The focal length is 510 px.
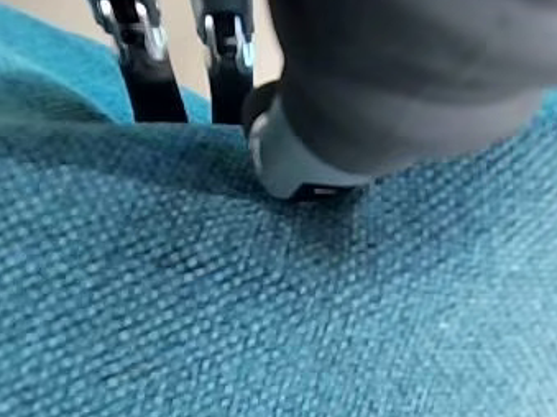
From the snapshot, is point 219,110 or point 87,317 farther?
point 219,110

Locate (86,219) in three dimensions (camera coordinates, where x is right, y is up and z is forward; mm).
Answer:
(-40, -2, 108)

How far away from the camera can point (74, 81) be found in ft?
0.470

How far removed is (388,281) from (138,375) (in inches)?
2.24

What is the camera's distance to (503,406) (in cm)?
12.0

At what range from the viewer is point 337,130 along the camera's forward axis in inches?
3.04

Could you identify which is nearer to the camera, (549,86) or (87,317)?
(549,86)

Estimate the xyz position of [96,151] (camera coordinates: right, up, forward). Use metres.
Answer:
(-0.039, 0.012, 0.111)

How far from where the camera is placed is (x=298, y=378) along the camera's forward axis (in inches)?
4.33

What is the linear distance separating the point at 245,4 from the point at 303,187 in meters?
0.053

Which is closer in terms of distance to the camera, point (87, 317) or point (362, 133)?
point (362, 133)

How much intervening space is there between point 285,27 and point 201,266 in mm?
56

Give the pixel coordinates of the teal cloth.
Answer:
[243, 378]

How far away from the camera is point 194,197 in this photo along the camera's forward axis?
0.111 m

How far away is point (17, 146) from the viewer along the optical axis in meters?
0.109

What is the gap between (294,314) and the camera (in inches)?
4.34

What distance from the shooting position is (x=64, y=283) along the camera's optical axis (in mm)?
106
